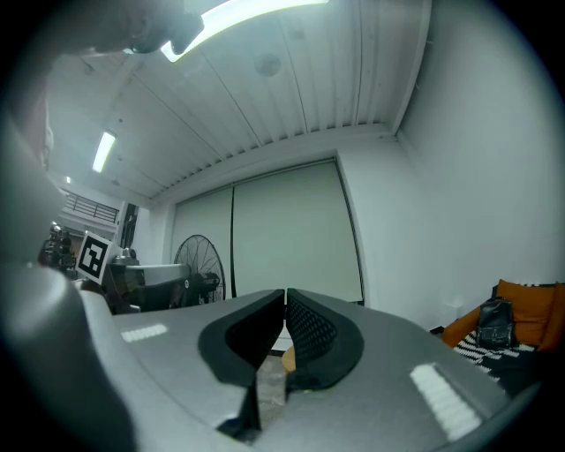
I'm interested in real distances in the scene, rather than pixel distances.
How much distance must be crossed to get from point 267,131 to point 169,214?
9.204 feet

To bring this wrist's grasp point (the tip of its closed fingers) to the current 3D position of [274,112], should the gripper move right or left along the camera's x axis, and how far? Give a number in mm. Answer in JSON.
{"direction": "left", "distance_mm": 107}

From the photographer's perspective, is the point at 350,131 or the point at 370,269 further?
the point at 350,131

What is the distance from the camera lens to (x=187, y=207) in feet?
8.382

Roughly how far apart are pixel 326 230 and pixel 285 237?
0.526 m

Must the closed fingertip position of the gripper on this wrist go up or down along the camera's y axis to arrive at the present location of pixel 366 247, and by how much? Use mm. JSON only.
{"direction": "down", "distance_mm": 189}

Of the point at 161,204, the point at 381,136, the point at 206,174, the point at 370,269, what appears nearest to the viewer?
the point at 370,269

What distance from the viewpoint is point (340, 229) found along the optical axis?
1558 mm

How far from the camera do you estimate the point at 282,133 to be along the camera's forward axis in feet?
5.528

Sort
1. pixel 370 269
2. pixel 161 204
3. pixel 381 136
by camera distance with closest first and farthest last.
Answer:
pixel 370 269
pixel 381 136
pixel 161 204

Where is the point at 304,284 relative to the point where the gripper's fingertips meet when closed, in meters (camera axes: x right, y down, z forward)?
(0.248, 0.682, 1.423)

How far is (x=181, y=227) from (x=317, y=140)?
307.9 cm

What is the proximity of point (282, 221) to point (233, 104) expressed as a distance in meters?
1.583

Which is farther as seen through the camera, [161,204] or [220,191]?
[161,204]

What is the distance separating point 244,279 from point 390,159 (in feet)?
8.468

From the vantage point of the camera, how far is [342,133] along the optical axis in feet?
5.081

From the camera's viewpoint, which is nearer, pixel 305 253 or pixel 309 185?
pixel 305 253

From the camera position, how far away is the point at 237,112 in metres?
1.291

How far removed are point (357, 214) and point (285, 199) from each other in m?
0.969

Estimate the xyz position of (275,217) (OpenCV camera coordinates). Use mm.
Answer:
(-117, -94, 1842)

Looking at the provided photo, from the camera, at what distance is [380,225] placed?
1253mm

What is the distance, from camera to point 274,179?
2006 mm

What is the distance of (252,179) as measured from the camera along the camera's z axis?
2117mm

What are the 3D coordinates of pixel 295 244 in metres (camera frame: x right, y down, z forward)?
(0.140, 0.252, 1.679)

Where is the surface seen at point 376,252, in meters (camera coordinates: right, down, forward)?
(0.953, 0.296, 1.204)

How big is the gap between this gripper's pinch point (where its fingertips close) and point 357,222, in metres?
1.503

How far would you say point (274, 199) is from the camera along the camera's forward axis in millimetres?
1919
